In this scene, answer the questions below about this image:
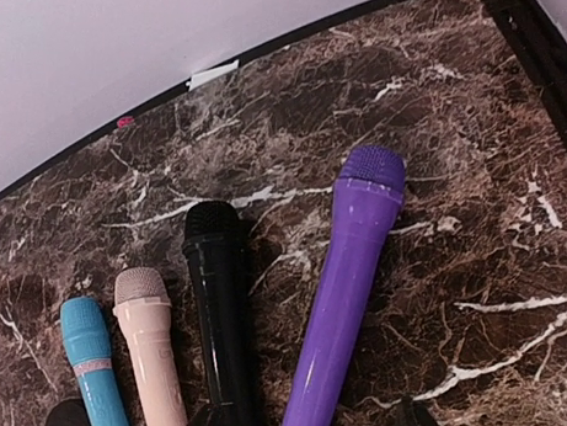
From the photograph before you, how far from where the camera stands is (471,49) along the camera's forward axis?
12.14 inches

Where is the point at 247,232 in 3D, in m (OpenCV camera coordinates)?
(-0.029, 0.015, 0.341)

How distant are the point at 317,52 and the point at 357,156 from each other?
14.9 centimetres

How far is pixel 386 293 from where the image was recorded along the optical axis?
0.922 feet

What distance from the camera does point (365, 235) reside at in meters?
0.262

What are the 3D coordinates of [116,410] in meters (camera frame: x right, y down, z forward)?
(-0.146, 0.169, 0.317)

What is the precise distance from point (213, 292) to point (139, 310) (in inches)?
2.65

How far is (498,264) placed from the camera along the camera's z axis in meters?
0.255

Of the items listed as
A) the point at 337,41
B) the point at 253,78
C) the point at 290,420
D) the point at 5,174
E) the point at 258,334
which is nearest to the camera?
the point at 290,420

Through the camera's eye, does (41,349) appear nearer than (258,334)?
No

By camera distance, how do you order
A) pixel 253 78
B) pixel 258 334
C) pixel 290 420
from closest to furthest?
pixel 290 420 < pixel 258 334 < pixel 253 78

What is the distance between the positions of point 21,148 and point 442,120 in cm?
51.6

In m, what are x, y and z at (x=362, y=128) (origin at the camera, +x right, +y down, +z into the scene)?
(0.062, -0.067, 0.327)

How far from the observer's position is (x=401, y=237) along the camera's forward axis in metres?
0.288

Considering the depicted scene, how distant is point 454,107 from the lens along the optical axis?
30.0 centimetres

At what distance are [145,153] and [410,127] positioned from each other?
0.264 m

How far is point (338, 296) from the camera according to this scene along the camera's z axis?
0.851ft

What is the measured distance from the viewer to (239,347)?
28.4 cm

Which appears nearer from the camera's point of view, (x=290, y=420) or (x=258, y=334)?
(x=290, y=420)

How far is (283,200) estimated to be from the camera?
336 millimetres

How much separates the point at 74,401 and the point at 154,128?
290 mm

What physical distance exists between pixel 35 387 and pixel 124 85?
0.358m
